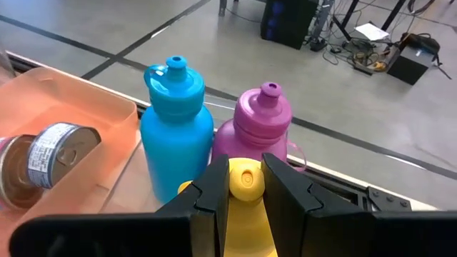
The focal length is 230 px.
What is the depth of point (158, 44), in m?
2.160
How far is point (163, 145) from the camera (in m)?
0.208
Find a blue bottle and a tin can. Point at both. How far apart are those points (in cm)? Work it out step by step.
Blue bottle: pixel (176, 125), depth ≈ 20.6 cm
Tin can: pixel (64, 143), depth ≈ 25.3 cm
Gap across the image ≈ 13.5 cm
Depth gap = 25.3 − 20.6 = 4.7 cm
Straight-line distance = √(gap across the image² + depth gap²) = √(13.5² + 4.7²) = 14.3 cm
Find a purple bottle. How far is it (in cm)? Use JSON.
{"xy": [251, 135], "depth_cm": 18.9}
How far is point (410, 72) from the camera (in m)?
2.221
